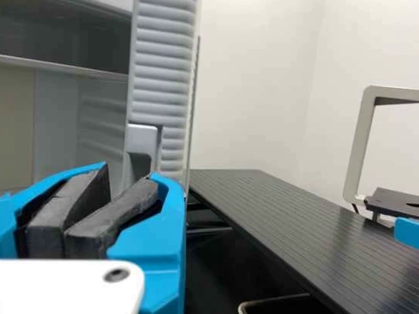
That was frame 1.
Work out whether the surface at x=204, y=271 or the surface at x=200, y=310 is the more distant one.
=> surface at x=204, y=271
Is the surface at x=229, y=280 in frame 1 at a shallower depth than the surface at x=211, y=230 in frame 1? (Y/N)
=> Y
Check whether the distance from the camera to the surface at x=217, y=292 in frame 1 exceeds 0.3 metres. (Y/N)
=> Y
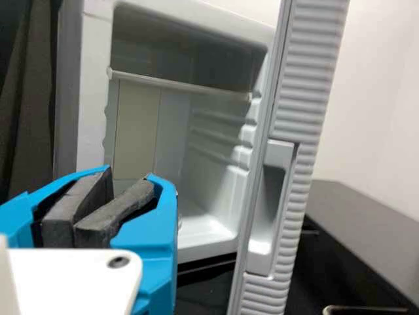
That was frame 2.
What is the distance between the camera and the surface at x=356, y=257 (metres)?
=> 0.386
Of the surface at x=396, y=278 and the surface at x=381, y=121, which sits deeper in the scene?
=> surface at x=381, y=121
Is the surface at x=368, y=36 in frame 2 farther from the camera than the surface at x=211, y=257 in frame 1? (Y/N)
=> Y
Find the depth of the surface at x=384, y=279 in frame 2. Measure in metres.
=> 0.340
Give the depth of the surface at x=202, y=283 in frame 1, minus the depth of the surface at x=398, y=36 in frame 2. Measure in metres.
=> -0.319
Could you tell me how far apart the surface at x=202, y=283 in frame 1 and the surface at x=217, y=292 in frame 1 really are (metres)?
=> 0.030
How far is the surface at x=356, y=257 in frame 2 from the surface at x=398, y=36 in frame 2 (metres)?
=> 0.756
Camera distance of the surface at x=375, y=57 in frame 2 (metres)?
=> 0.852
